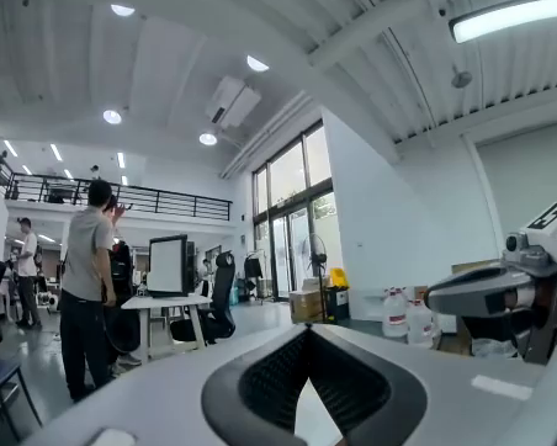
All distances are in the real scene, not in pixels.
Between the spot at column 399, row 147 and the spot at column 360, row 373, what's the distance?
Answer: 10.3 feet
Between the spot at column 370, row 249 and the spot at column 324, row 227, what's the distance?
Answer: 4.2 feet
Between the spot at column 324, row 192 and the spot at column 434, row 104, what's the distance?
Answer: 8.3 feet
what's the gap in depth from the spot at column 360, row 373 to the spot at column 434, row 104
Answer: 5.1 feet
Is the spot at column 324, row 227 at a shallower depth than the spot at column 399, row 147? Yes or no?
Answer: no
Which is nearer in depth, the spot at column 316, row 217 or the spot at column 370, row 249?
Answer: the spot at column 370, row 249
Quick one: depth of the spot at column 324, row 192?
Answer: 12.6 feet
